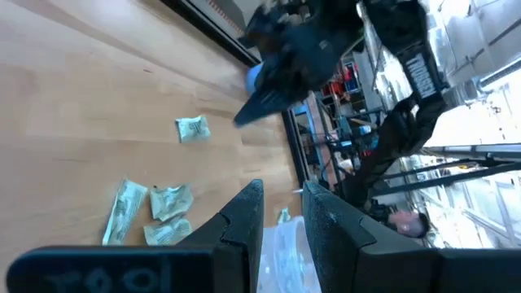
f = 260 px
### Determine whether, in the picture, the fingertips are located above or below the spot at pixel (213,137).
below

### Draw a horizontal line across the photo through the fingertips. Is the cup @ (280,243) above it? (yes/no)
no

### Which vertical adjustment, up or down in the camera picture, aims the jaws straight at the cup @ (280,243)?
down

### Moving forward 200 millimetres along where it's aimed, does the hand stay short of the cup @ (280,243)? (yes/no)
no

